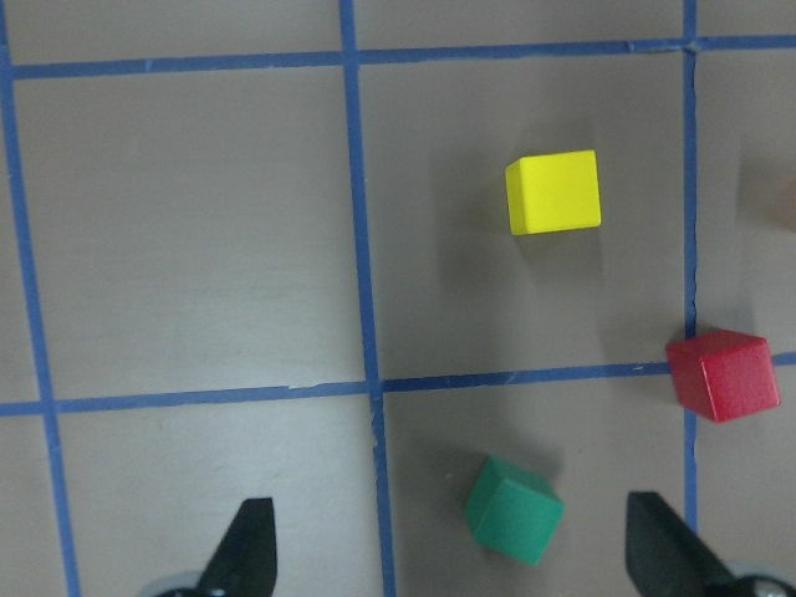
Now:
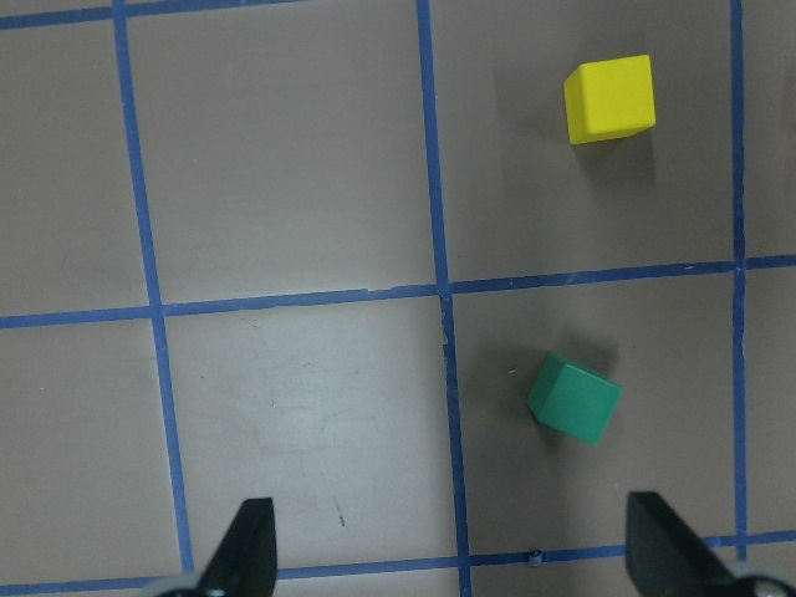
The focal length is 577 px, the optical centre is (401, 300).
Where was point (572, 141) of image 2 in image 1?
[514, 231]
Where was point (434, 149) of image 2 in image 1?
[364, 236]
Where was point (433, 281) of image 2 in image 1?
[362, 378]
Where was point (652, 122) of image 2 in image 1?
[597, 220]
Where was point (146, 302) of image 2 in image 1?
[36, 398]
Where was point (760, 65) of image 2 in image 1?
[716, 154]
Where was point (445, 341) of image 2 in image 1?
[375, 443]
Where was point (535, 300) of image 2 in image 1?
[473, 400]
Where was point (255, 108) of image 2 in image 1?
[164, 186]
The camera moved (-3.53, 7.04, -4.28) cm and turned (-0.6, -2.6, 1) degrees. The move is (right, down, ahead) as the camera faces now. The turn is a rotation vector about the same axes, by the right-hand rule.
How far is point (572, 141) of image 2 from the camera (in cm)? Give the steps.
Match in image 1: (514, 231)
Lens distortion: small
Corrected for the turn = (514, 231) rotated by (0.6, 2.6, -1) degrees = (540, 222)
Parallax in y = 222 − 141 = 81 px
Pixels from centre = 222 − 300 = -78 px
Depth = (focal length × move down − pixels from centre × move ahead) ÷ parallax = (577 × 7.04 − (-78) × (-4.28)) ÷ 81 = (4062.08 − 333.84) ÷ 81 = 3728.24 ÷ 81 = 46.0 cm
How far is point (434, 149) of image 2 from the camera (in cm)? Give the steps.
Match in image 1: (364, 236)
Lens distortion: small
Corrected for the turn = (364, 236) rotated by (0.6, 2.6, -1) degrees = (389, 230)
Parallax in y = 230 − 149 = 81 px
Pixels from centre = 230 − 300 = -70 px
Depth = (focal length × move down − pixels from centre × move ahead) ÷ parallax = (577 × 7.04 − (-70) × (-4.28)) ÷ 81 = (4062.08 − 299.6) ÷ 81 = 3762.48 ÷ 81 = 46.5 cm
